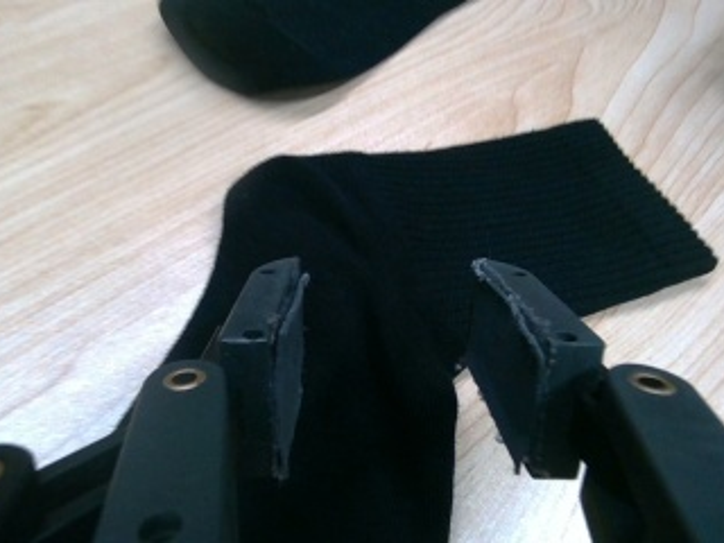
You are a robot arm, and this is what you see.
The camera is 126 millimetres above the table.
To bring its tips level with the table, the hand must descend 27 millimetres.
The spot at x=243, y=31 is 18 millimetres above the table.
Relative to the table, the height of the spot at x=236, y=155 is 0 millimetres.
